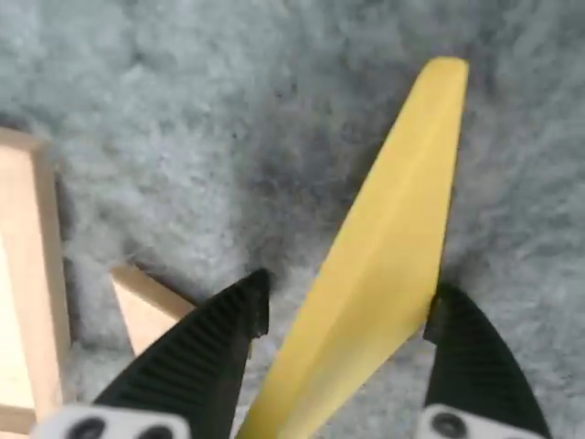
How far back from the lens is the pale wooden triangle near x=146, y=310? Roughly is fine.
about 11 centimetres
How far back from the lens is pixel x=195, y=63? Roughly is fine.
about 9 centimetres
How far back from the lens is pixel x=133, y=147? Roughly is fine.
about 10 centimetres
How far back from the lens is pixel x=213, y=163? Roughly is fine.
about 10 centimetres
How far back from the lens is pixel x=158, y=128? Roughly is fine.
about 9 centimetres
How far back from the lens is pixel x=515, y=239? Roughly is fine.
about 11 centimetres
